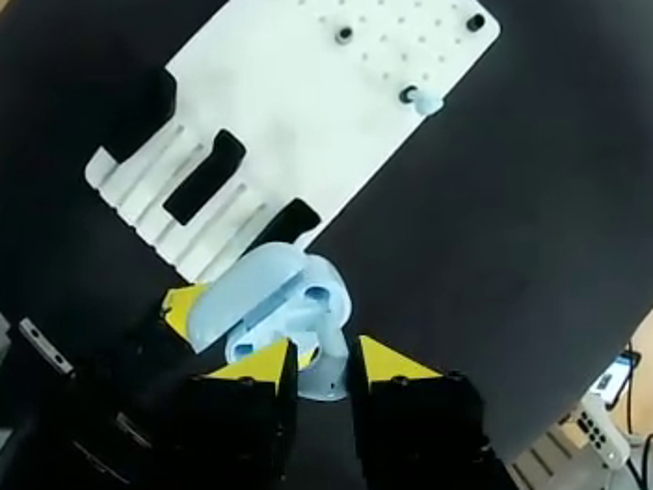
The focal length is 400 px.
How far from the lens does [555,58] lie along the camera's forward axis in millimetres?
257

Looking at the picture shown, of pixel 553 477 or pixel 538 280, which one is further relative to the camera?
pixel 553 477

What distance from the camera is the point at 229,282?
12.3 cm

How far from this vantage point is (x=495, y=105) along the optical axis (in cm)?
26.3

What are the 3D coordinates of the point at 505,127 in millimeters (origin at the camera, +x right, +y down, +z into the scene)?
(136, -86, 267)

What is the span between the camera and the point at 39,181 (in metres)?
0.251

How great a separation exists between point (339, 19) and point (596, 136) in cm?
23.8

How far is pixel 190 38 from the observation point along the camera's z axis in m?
0.239

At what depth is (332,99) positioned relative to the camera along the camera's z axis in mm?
250

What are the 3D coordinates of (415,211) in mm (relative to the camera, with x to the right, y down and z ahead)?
(63, -23, 275)

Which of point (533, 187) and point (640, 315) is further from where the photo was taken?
point (640, 315)

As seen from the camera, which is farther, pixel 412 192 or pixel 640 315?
pixel 640 315

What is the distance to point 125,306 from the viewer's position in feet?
0.904

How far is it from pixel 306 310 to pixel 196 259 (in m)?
0.159

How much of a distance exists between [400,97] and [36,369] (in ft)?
1.291

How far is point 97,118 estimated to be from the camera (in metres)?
0.245

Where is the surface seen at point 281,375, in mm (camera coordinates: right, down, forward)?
(-11, 31, 89)

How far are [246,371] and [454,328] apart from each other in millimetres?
245

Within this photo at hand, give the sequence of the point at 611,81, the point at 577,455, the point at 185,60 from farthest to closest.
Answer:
1. the point at 577,455
2. the point at 611,81
3. the point at 185,60

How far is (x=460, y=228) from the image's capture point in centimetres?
28.1

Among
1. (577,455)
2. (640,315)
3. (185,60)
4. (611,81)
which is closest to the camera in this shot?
(185,60)

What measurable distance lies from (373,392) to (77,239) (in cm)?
27.3

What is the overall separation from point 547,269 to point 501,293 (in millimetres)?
48
